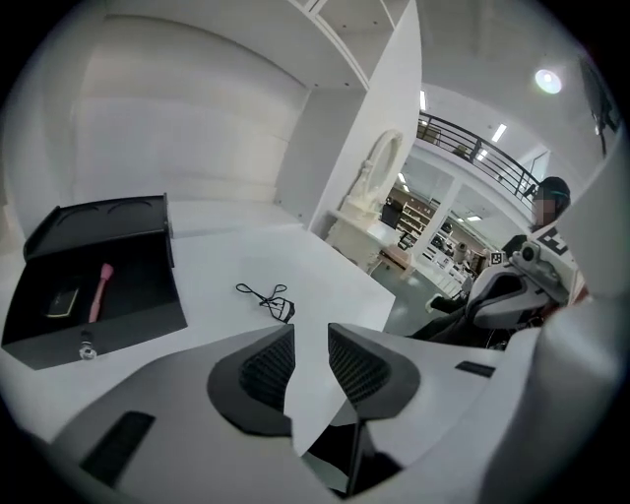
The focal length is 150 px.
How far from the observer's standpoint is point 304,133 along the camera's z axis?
0.455 metres

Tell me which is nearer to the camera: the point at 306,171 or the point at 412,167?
the point at 306,171

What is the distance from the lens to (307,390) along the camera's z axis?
0.435 feet

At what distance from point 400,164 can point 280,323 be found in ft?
6.752

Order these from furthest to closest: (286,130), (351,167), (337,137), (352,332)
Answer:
(351,167), (286,130), (337,137), (352,332)

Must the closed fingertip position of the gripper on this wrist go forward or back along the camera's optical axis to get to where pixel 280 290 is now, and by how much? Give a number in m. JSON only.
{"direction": "forward", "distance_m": 0.137}

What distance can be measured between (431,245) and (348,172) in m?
3.247

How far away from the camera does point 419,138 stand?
2.523m

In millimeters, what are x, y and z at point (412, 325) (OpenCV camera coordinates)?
(1224, 894, 1515)

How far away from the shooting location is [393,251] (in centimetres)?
97.1

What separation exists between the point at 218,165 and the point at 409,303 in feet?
8.183

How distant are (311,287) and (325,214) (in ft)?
2.636

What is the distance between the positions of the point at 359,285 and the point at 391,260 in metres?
0.743

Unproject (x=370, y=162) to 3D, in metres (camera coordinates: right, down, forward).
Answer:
(0.418, -0.656, 0.946)

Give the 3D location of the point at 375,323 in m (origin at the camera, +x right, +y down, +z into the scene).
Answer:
(0.123, 0.141, 0.265)

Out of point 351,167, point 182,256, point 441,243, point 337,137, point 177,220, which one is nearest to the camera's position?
point 182,256

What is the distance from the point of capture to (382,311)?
1.008 feet

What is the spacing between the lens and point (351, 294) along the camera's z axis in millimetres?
317

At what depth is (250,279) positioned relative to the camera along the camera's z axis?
0.795 ft

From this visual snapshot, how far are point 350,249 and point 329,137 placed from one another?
72.6 cm

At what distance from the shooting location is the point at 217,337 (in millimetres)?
144

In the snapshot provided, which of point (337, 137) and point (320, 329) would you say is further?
point (337, 137)

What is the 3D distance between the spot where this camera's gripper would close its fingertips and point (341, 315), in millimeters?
161

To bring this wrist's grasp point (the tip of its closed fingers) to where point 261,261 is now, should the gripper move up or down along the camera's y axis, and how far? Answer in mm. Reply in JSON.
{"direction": "up", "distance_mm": 36}

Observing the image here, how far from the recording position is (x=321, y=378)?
149 mm

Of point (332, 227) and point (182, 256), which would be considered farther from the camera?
point (332, 227)

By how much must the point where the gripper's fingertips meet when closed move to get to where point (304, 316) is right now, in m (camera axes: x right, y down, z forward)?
(-0.022, 0.047, 0.113)
